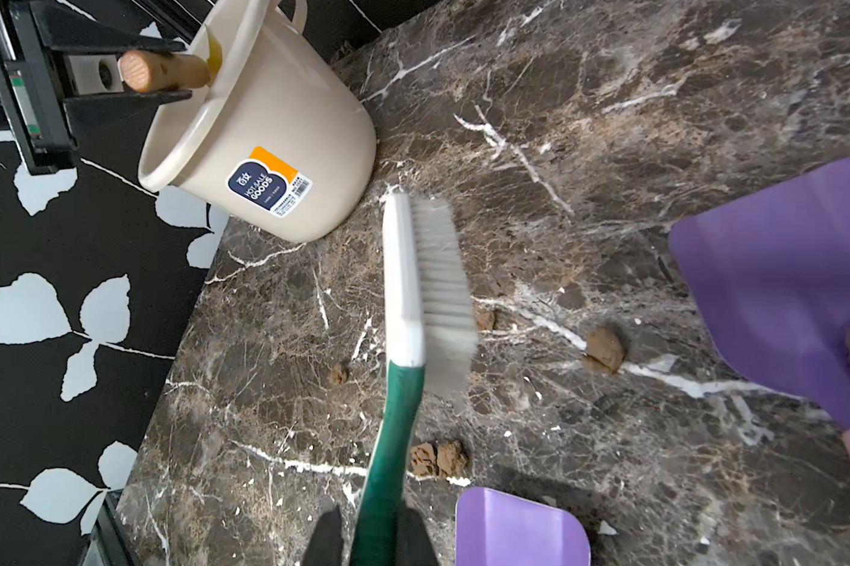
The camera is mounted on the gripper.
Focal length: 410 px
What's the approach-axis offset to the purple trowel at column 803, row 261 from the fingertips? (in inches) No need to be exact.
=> Roughly 4 in ahead of the tips.
